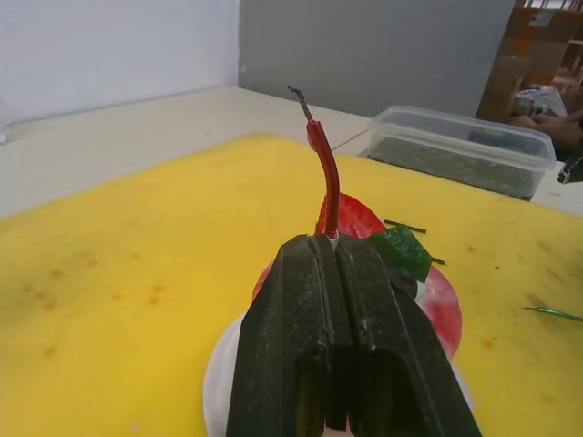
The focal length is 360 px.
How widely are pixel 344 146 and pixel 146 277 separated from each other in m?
0.376

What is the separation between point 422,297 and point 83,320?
180 mm

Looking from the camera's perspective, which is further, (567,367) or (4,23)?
(4,23)

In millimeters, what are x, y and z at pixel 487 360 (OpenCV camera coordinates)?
(109, 79, 198)

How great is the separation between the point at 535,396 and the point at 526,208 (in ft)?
0.798

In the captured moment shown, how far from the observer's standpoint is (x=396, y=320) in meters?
0.062

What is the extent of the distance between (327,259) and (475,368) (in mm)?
165

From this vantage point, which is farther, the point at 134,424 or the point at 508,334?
the point at 508,334

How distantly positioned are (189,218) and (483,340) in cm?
22.8

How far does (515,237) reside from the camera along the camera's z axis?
1.036 feet

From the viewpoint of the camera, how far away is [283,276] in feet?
0.222

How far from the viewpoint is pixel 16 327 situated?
18.9 centimetres

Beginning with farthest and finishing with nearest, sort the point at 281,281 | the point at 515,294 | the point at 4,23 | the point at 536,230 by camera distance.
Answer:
the point at 4,23 > the point at 536,230 > the point at 515,294 > the point at 281,281

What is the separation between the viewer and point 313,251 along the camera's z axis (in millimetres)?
78

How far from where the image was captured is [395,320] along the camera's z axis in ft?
0.204

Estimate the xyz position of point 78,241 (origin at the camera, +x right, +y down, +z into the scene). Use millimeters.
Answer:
(-156, 17, 257)

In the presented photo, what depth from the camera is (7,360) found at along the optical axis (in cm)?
17.3

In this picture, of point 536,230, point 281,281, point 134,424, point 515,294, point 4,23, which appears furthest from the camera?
point 4,23

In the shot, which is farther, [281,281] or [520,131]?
[520,131]

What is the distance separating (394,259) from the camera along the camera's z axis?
113 mm

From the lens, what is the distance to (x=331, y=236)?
9.2cm

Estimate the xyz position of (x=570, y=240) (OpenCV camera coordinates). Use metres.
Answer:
(0.250, 0.020, 0.318)

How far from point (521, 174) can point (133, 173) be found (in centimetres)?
41.5
